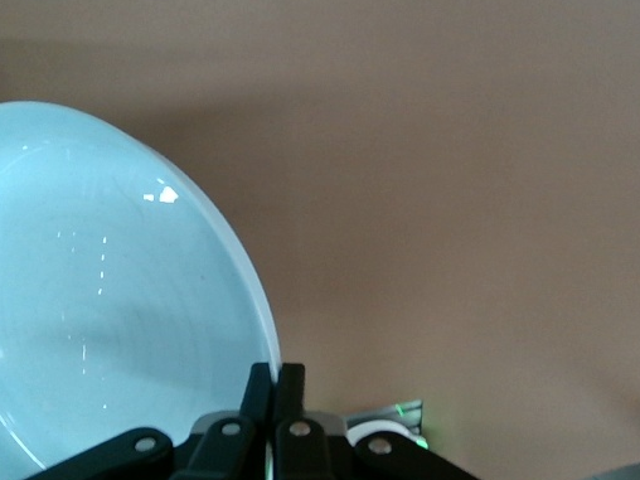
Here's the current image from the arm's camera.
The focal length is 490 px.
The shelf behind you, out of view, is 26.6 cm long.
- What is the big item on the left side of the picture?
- It's a shiny, light blue plate or shallow bowl.
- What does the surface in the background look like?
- Plain, smooth and brownish
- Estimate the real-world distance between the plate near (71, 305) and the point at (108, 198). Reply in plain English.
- The distance separating the plate near (71, 305) and the point at (108, 198) is roughly 5.3 centimetres.
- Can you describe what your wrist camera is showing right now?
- A glossy, pale blue rounded dish fills much of the left side, with small bright reflections on it. My black gripper fingers are at the bottom, right by the dish's edge. Behind them is a plain brownish background, with a small object showing a green glow near the gripper.
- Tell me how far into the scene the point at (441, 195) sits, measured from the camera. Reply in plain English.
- Judging by eye, the point at (441, 195) is 61.7 centimetres from the camera.
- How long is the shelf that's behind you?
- 26.6 cm
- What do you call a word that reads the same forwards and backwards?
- A palindrome
